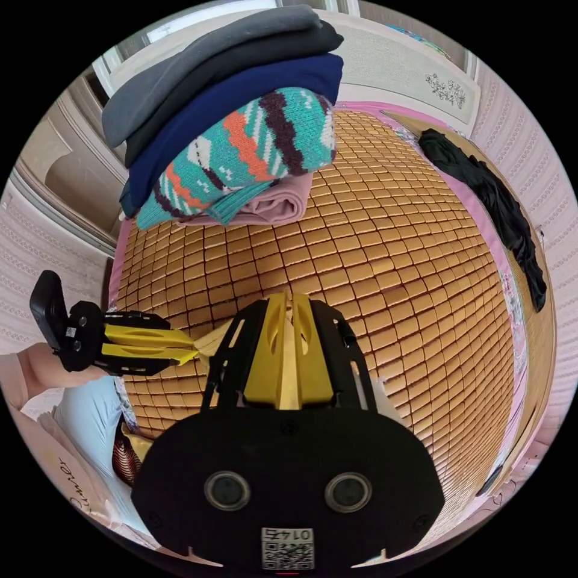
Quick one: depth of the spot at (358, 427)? 4.2cm
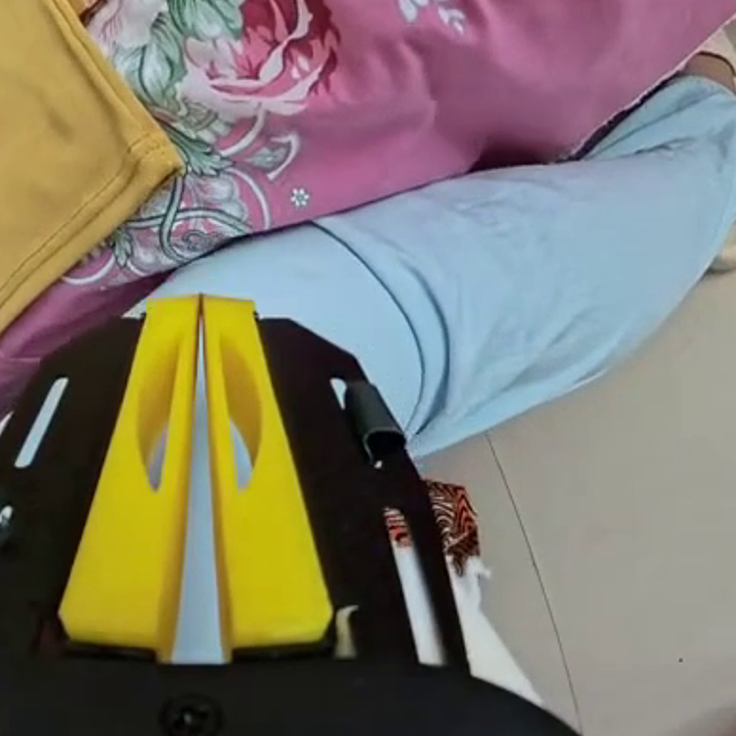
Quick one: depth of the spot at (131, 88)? 18.6cm
